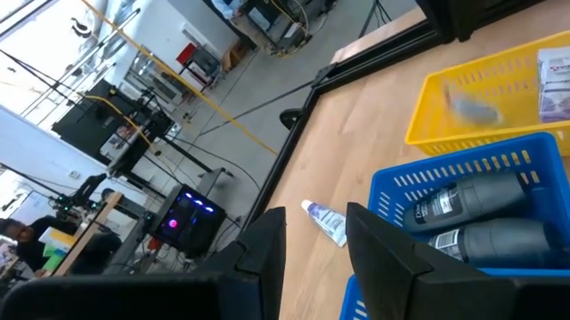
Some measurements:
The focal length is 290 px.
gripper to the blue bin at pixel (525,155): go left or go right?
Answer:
right
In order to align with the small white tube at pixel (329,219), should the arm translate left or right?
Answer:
right
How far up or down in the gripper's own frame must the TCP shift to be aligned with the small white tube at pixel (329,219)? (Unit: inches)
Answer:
5.8 down
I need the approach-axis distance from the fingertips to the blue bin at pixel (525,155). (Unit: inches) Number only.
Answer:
4.9
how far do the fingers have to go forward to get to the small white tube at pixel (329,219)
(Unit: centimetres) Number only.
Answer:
24.2
